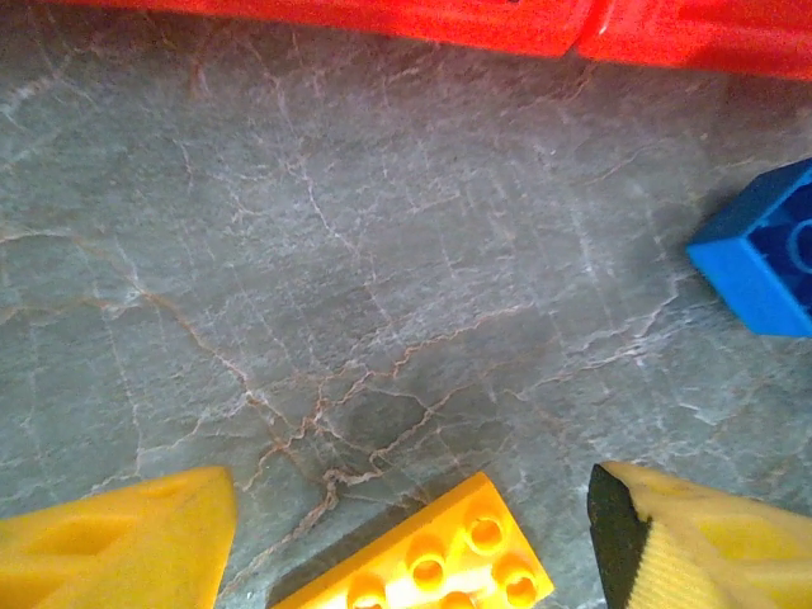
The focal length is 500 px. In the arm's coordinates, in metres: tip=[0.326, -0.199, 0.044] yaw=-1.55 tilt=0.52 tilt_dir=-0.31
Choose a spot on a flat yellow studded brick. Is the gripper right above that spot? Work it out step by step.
Flat yellow studded brick: at (438, 565)
Going straight down, the gripper lands at: (384, 448)
Offset right in the picture ≈ 0.011 m
Offset up in the picture ≈ -0.026 m
Picture right, in the arm's axes = (cos(yaw), sin(yaw)) = (cos(-1.55), sin(-1.55)) = (0.021, -1.000)
Picture up, in the arm's axes = (-sin(yaw), cos(yaw)) = (1.000, 0.021)
Move = offset right · picture right + offset up · picture up = 0.011 · (0.021, -1.000) + (-0.026) · (1.000, 0.021) = (-0.026, -0.012) m
New position = tip + move = (0.326, -0.199) + (-0.026, -0.012) = (0.300, -0.211) m
Distance to move = √((-0.026)² + (-0.012)²) = 0.029 m
Lined up (within 0.02 m)? 0.029 ≥ 0.02, so no
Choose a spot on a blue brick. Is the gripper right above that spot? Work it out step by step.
Blue brick: at (768, 255)
Going straight down, the gripper lands at: (384, 448)
Offset right in the picture ≈ 0.094 m
Offset up in the picture ≈ 0.047 m
Picture right, in the arm's axes = (cos(yaw), sin(yaw)) = (cos(-1.55), sin(-1.55)) = (0.021, -1.000)
Picture up, in the arm's axes = (-sin(yaw), cos(yaw)) = (1.000, 0.021)
Move = offset right · picture right + offset up · picture up = 0.094 · (0.021, -1.000) + 0.047 · (1.000, 0.021) = (0.049, -0.093) m
New position = tip + move = (0.326, -0.199) + (0.049, -0.093) = (0.375, -0.292) m
Distance to move = √(0.049² + (-0.093)²) = 0.105 m
Lined up (within 0.02 m)? 0.105 ≥ 0.02, so no
